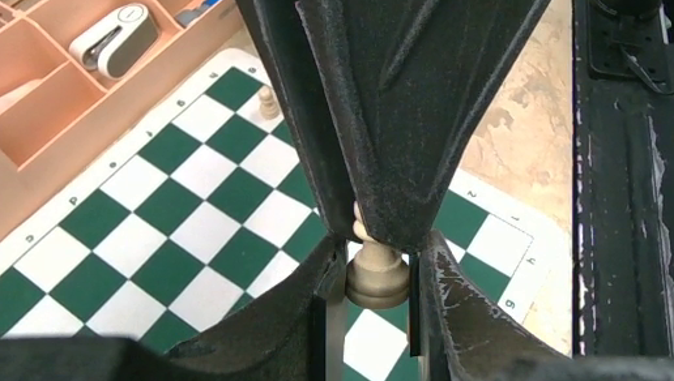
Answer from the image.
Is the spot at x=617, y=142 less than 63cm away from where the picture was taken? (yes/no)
Yes

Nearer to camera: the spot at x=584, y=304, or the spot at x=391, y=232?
The spot at x=391, y=232

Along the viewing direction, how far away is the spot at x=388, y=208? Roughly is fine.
12cm

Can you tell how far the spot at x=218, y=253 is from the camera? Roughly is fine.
42cm

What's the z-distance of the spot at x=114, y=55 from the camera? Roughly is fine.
45cm

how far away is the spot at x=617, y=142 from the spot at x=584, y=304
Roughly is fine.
15cm

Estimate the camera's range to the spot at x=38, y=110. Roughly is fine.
44cm

